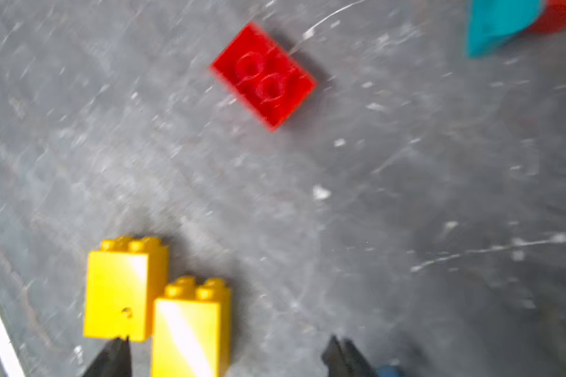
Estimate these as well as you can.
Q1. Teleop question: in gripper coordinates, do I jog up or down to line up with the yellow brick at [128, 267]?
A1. down

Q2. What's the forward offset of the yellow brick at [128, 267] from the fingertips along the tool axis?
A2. 8.5 cm

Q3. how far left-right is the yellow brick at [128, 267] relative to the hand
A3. left by 5.4 cm

